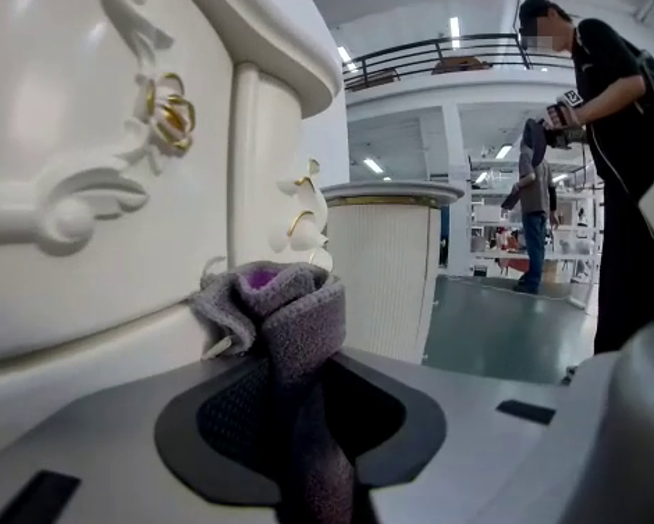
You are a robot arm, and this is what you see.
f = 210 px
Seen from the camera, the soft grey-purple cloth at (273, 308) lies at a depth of 93 mm.
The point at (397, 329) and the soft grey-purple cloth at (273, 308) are 627 mm apart.
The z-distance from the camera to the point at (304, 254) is 124 mm.
